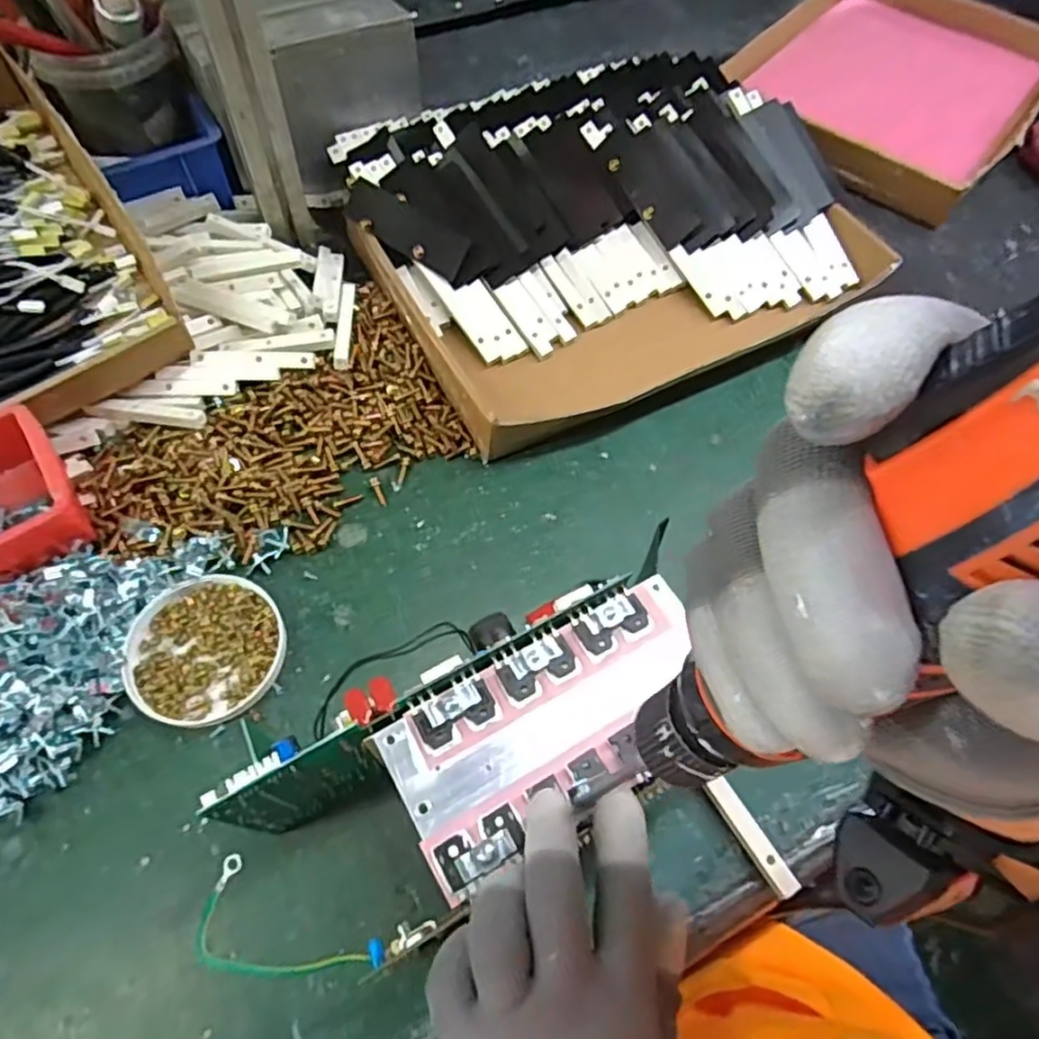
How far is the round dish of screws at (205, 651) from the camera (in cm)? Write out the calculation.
Edge pixels: (123, 651), (286, 651)
Actual span ≈ 10.9 cm
Span in the image = 286 - 123 = 163 px
Focal length ≈ 680 px
Distance = focal length × actual span / span in the image = 680 × 10.9 / 163 = 45.5 cm
